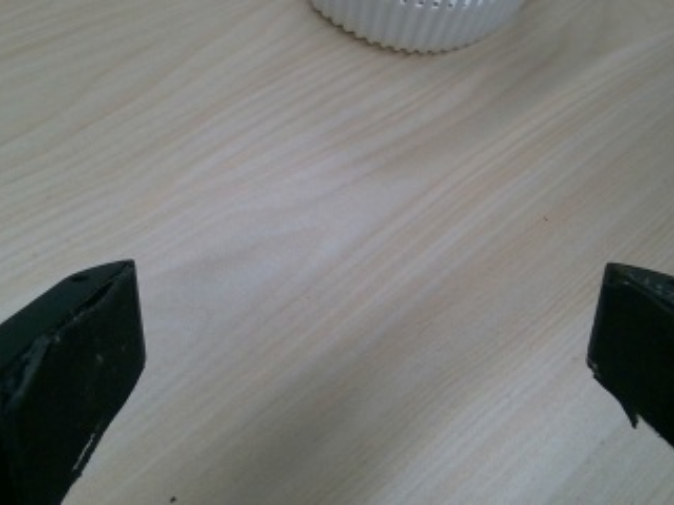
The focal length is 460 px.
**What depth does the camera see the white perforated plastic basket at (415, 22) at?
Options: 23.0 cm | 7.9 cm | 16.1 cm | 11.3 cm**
23.0 cm

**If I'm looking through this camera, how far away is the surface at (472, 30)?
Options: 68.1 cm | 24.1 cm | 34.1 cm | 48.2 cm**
24.1 cm

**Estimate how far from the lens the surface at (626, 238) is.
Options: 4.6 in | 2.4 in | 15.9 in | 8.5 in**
8.5 in

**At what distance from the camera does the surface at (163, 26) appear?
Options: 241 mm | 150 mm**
241 mm

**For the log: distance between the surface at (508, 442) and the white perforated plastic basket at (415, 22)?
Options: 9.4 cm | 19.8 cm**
19.8 cm

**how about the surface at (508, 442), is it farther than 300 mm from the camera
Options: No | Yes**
No

